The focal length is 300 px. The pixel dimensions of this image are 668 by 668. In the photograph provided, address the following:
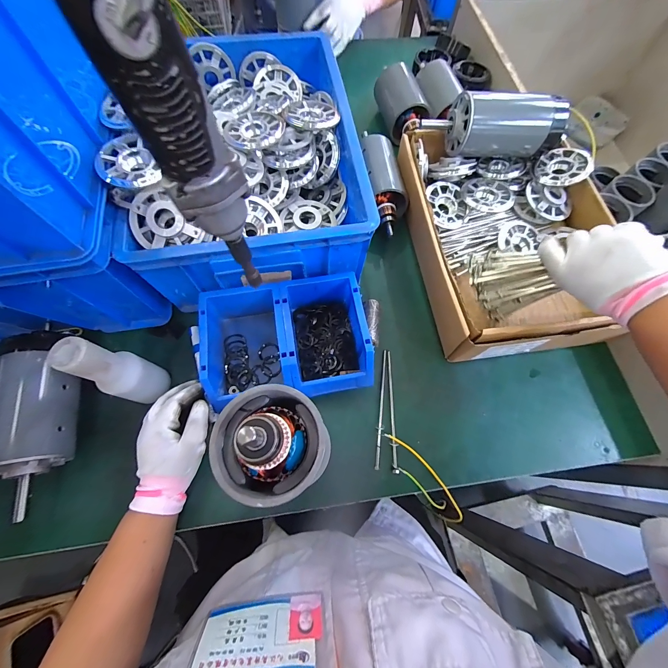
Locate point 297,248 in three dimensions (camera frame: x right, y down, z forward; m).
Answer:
(-0.043, -0.101, 0.354)

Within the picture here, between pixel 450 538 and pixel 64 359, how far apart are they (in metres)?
1.058

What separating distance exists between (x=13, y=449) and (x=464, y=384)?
56.4cm

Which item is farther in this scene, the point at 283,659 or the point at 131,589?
the point at 131,589

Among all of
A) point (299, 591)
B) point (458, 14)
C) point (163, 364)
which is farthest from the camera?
point (458, 14)

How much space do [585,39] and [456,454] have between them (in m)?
1.149

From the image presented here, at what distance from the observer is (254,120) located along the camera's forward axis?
0.398 m

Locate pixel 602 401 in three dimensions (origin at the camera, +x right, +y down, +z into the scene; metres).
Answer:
(0.388, 0.097, 0.432)

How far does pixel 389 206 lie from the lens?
18.91 inches

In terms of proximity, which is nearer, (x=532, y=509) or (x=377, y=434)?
(x=377, y=434)

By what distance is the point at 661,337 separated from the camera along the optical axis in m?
0.264

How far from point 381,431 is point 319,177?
371mm

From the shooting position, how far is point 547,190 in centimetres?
46.8

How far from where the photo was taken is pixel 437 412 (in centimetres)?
42.3

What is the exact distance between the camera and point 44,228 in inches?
10.71

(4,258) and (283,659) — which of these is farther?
(4,258)

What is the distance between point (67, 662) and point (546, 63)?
1.456m

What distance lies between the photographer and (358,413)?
0.408 metres

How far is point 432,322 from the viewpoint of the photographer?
0.464 meters

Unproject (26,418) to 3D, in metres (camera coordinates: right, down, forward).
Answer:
(-0.364, 0.100, 0.354)

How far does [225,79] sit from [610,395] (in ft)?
2.577

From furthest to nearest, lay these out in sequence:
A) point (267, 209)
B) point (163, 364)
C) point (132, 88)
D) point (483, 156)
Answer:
point (483, 156)
point (163, 364)
point (267, 209)
point (132, 88)

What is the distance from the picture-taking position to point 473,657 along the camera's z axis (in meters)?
0.195
